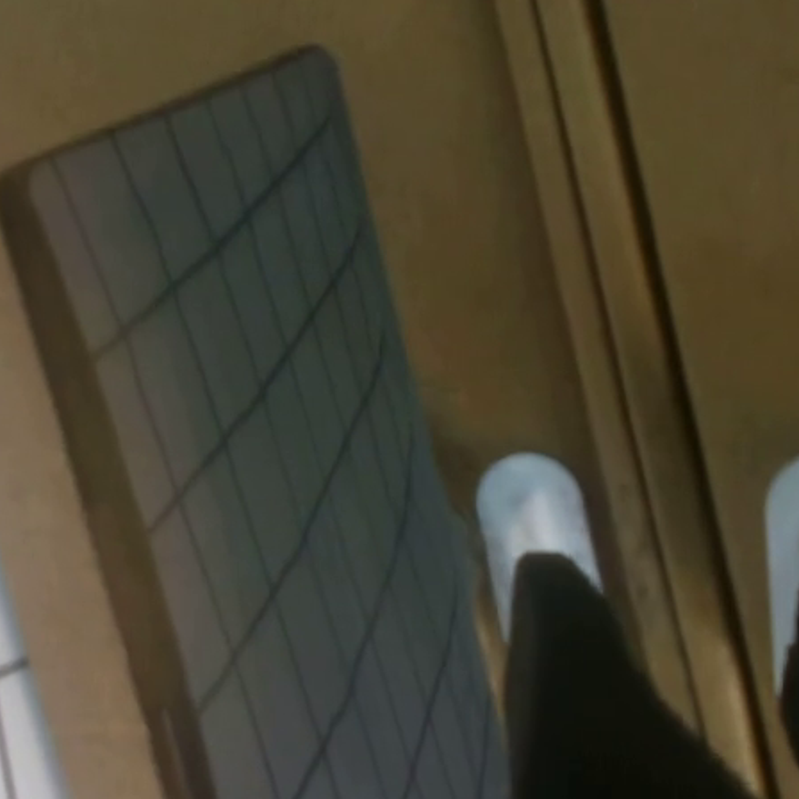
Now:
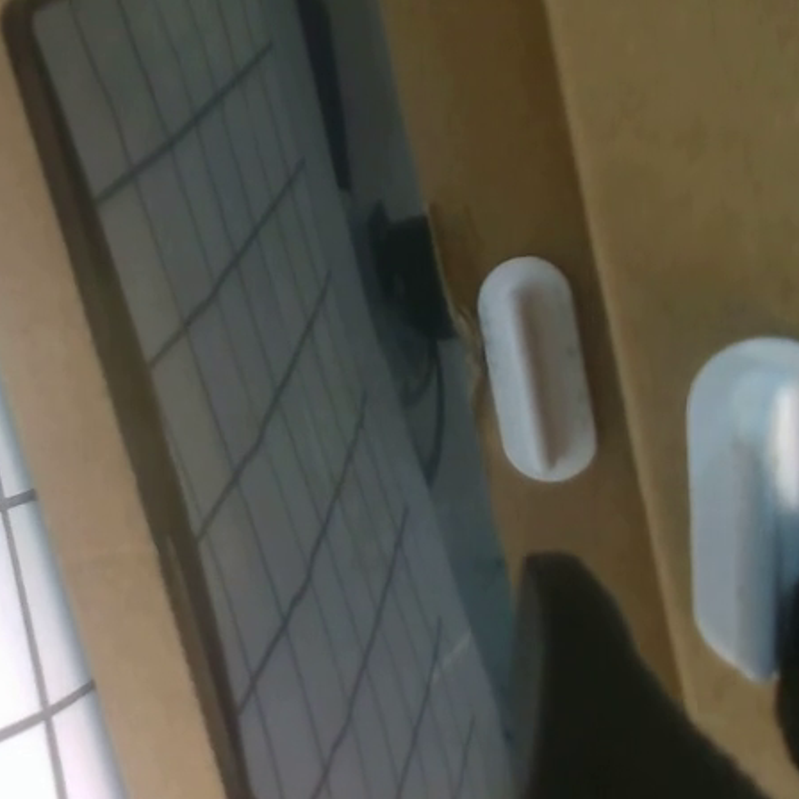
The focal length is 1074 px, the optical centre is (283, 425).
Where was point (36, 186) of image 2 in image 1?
[21, 355]
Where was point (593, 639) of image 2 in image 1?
on the gripper
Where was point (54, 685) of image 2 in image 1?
out of view
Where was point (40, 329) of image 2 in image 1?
[26, 498]
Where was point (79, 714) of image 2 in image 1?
out of view
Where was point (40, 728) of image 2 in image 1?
out of view
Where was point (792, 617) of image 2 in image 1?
on the gripper
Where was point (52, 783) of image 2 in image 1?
out of view
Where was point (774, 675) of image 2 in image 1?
on the gripper
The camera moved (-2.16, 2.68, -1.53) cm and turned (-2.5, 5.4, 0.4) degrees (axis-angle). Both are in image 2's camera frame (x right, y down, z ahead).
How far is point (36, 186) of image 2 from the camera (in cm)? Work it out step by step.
Match in image 1: (21, 355)
Lens distortion: small
With the camera's turn undone = (21, 355) rotated by (2.5, -5.4, -0.4) degrees = (-91, 307)
Disparity in x = -91 - 36 = -127 px
Pixels from centre = -91 - 283 = -374 px
Depth = (focal length × move right - pixels from centre × move ahead) / disparity = (1074 × (-2.16) - (-374) × (-1.53)) / (-127) = (-2319.84 - 572.22) / (-127) = -2892.06 / (-127) = 22.8 cm
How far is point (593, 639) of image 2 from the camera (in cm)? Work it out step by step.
Match in image 1: it moves with the camera, so can't triangulate
Depth by eye ≈ 8.8 cm
